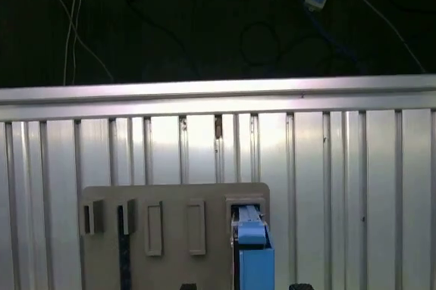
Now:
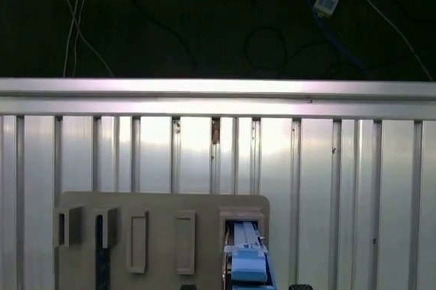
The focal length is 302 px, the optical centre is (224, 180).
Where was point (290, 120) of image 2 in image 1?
[284, 114]
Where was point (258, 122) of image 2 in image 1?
[256, 117]
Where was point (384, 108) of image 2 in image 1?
[368, 100]
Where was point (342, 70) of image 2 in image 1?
[335, 62]
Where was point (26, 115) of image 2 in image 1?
[48, 120]
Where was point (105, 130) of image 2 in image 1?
[120, 130]
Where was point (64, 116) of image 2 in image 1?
[82, 120]
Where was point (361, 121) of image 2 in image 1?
[347, 112]
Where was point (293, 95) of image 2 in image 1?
[286, 91]
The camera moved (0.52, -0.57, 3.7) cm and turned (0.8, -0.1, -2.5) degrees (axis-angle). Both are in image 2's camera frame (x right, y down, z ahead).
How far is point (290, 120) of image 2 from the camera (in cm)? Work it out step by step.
In image 1: (284, 114)
Lens distortion: small
Corrected for the turn = (284, 114) rotated by (-0.8, 0.1, 2.5) degrees = (287, 121)
Disparity in x = 287 − 290 = -3 px, too small to triangulate
Depth ≈ 29.8 cm
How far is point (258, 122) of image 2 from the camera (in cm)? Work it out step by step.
In image 1: (256, 117)
Lens distortion: small
Corrected for the turn = (256, 117) rotated by (-0.8, 0.1, 2.5) degrees = (259, 123)
Disparity in x = 259 − 258 = 1 px, too small to triangulate
Depth ≈ 30.5 cm
